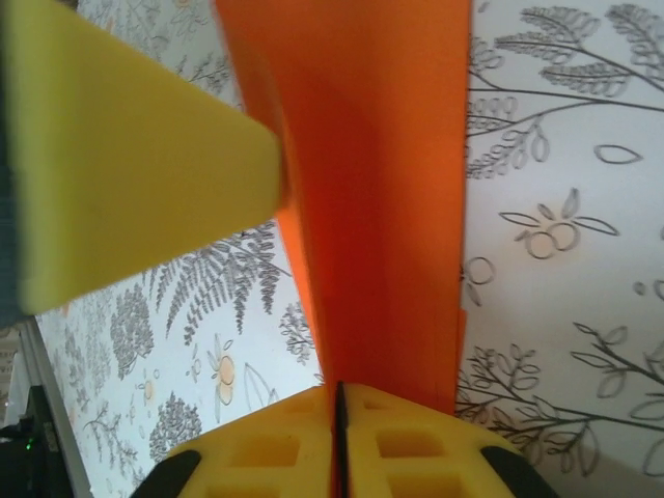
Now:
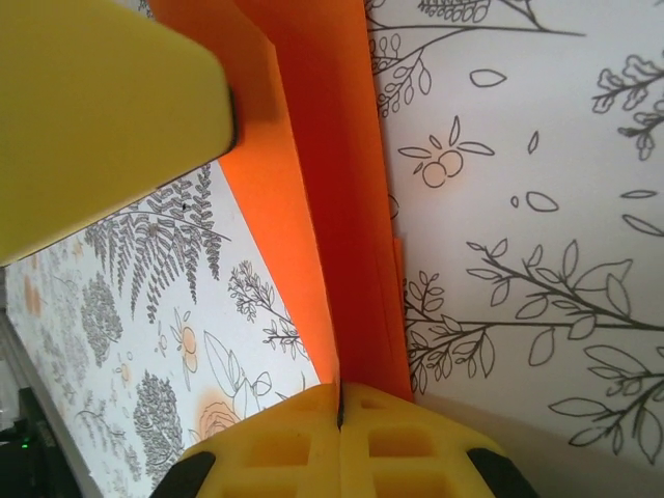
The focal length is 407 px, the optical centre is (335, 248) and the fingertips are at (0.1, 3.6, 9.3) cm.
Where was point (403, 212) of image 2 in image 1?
[499, 278]
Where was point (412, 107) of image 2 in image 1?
[522, 172]
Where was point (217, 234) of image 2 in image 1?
[276, 268]
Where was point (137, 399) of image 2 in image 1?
[157, 421]
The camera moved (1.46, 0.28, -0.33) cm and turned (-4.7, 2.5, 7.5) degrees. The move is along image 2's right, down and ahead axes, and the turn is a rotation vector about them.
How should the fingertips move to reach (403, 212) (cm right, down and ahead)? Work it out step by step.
Same point in image 1: (499, 278)
Lens distortion: small
Without the rotation = (499, 278) rotated by (4.7, -2.5, -7.5) degrees = (479, 224)
Disparity in x = 479 - 403 = 76 px
Pixels from centre = 479 - 335 = 144 px
Depth = (focal length * move right - pixels from centre * move ahead) / disparity = (407 * 1.46 - 144 * (-0.33)) / 76 = (594.22 - (-47.52)) / 76 = 641.74 / 76 = 8.4 cm
Right of the camera = (x - centre x) * depth / focal length = (403 - 335) * 8.4 / 407 = 1.4 cm
Down from the camera = (y - centre y) * depth / focal length = (212 - 248) * 8.4 / 407 = -0.7 cm
From the fingertips = (right, down, depth) - fingertips = (1.4, -0.7, 8.4) - (0.1, 3.6, 9.3) = (1.3, -4.3, -0.9) cm
Between the fingers? no
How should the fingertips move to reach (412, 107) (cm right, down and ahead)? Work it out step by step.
Same point in image 1: (522, 172)
Lens distortion: small
Without the rotation = (522, 172) rotated by (4.7, -2.5, -7.5) degrees = (491, 116)
Disparity in x = 491 - 412 = 79 px
Pixels from centre = 491 - 335 = 156 px
Depth = (focal length * move right - pixels from centre * move ahead) / disparity = (407 * 1.46 - 156 * (-0.33)) / 79 = (594.22 - (-51.48)) / 79 = 645.7 / 79 = 8.2 cm
Right of the camera = (x - centre x) * depth / focal length = (412 - 335) * 8.2 / 407 = 1.6 cm
Down from the camera = (y - centre y) * depth / focal length = (107 - 248) * 8.2 / 407 = -2.8 cm
From the fingertips = (right, down, depth) - fingertips = (1.6, -2.8, 8.2) - (0.1, 3.6, 9.3) = (1.5, -6.4, -1.1) cm
Between the fingers? no
